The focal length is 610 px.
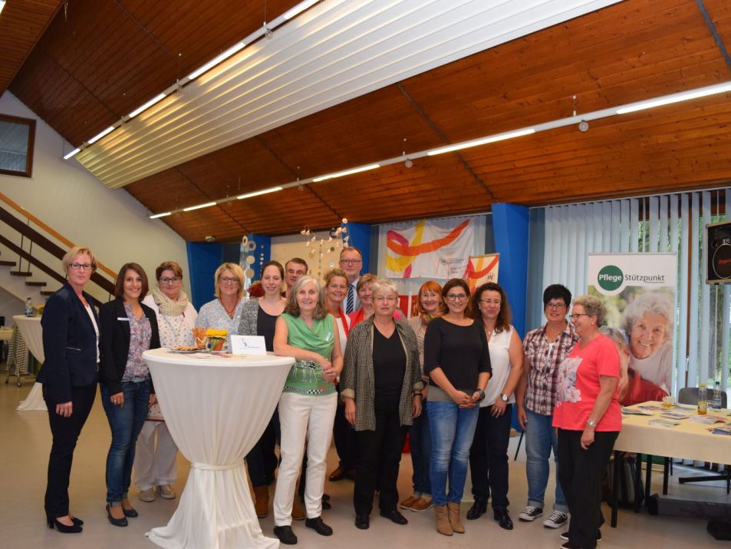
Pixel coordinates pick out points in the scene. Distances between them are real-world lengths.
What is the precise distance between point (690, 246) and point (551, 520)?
12.6 ft

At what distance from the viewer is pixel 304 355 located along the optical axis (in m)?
3.37

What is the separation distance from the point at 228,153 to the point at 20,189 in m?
5.55

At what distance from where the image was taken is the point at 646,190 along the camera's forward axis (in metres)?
6.44

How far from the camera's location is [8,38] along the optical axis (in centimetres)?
915

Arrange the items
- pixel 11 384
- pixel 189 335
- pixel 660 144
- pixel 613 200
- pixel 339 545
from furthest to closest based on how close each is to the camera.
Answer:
pixel 11 384 > pixel 613 200 > pixel 660 144 > pixel 189 335 > pixel 339 545

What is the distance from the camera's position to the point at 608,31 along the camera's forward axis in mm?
4948

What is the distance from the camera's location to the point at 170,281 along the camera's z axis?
404 centimetres

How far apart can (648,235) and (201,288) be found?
10.5 metres

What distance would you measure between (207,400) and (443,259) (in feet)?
21.2

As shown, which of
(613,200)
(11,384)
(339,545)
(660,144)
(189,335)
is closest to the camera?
(339,545)

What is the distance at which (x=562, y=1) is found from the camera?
189 inches

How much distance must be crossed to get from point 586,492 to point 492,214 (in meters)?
4.91

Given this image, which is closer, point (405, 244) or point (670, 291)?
point (670, 291)

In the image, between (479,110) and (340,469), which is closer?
(340,469)

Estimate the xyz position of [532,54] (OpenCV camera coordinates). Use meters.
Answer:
(1.50, -1.98, 5.48)

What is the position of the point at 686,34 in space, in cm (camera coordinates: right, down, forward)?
(247, -185, 470)

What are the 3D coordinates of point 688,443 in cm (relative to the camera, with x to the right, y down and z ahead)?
(197, 103, 373)

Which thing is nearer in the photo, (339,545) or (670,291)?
(339,545)

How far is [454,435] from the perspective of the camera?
372 cm

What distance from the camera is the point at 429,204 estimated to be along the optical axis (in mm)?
8630

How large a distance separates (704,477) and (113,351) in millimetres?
4833

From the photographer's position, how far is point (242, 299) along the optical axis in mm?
4226
